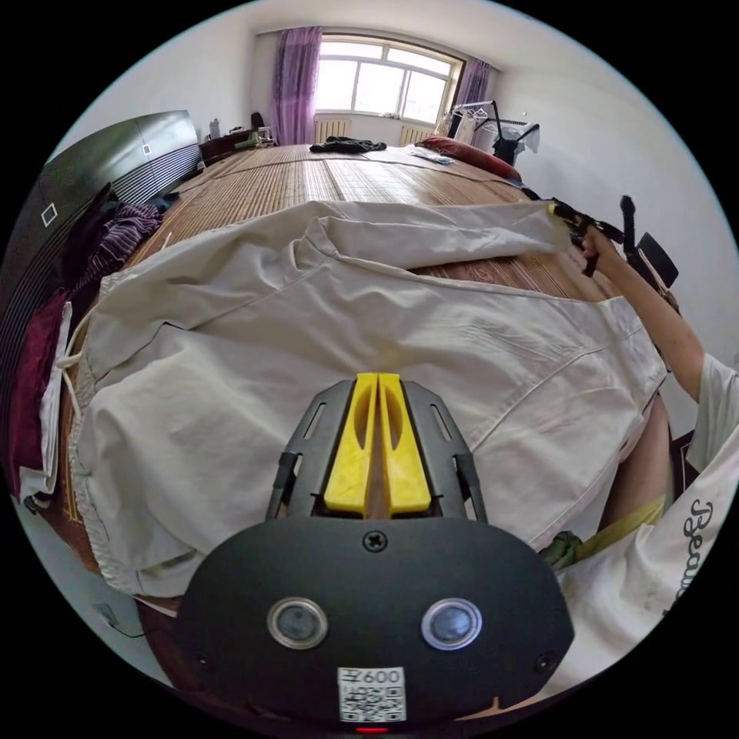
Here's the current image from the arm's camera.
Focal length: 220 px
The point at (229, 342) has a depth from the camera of 0.18 metres.
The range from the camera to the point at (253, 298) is 0.19 metres.
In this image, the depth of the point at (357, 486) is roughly 0.07 metres.
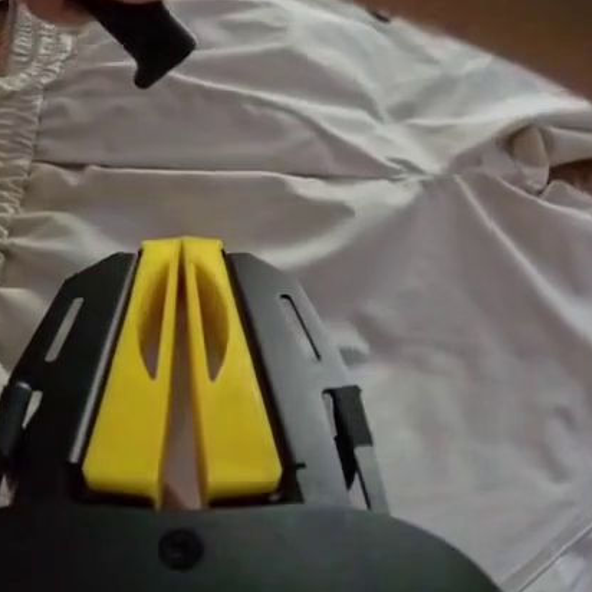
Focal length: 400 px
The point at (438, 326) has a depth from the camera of 0.23 metres.
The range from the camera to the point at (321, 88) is 0.27 metres.
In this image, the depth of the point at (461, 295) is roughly 0.24 metres.
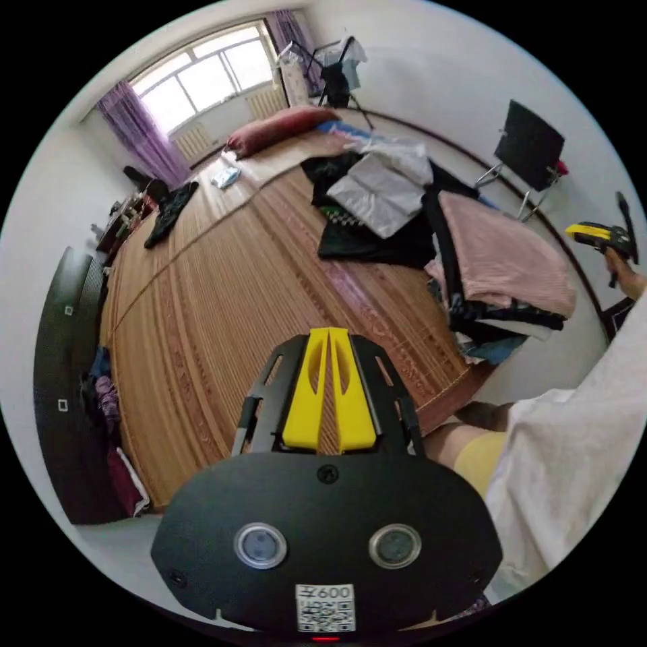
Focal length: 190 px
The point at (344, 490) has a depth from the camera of 0.04 metres.
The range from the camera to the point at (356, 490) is 0.04 metres.
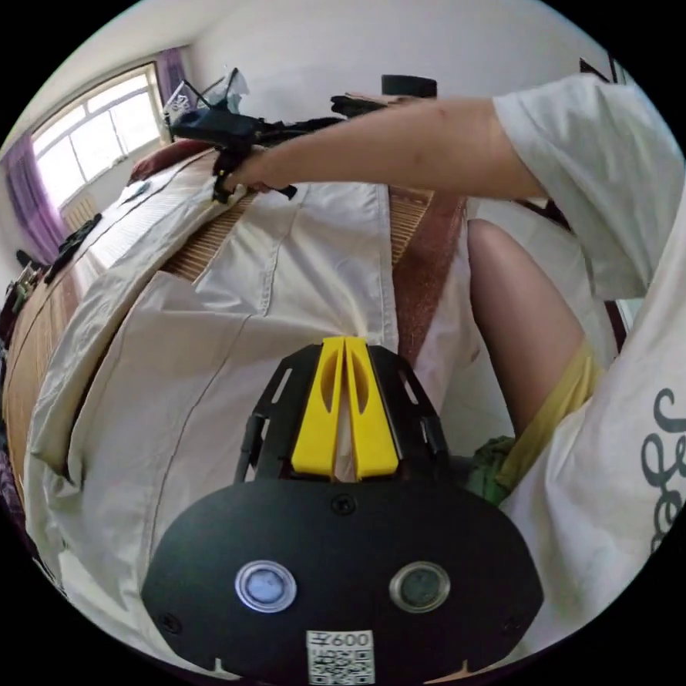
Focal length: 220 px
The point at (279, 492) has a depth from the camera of 0.05 metres.
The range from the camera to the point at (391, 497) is 0.05 metres.
